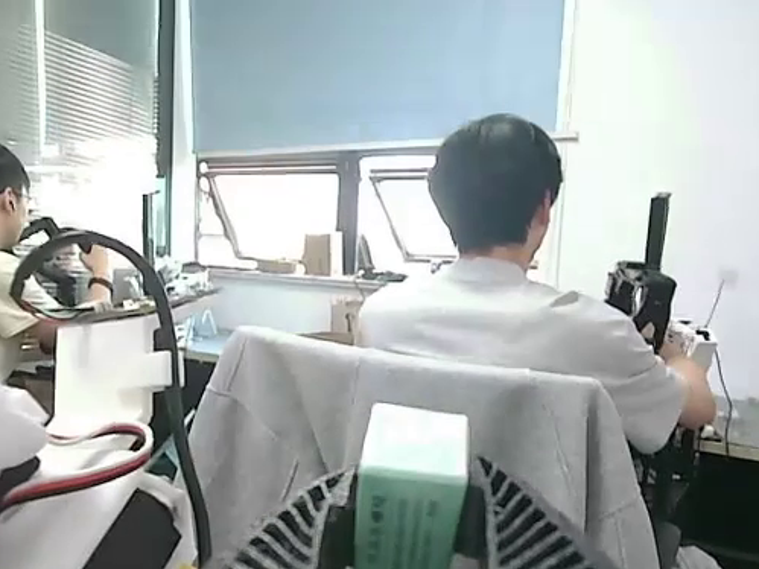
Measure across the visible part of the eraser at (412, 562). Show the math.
Actual size ~ 1.8 cm
Edges: (355, 559), (451, 565)
Size in pixels = sqrt((451 - 355)**2 + (565 - 559)**2) = 96 px
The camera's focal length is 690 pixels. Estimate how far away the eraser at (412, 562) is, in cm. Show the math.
Depth = focal length * actual size / size in pixels = 690 * 1.8 / 96 = 12.9 cm
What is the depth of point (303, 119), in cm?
261.0
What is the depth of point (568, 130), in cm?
205.1
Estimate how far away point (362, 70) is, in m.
2.44
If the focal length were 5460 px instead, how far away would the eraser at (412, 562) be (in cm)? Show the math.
Depth = focal length * actual size / size in pixels = 5460 * 1.8 / 96 = 102.4 cm
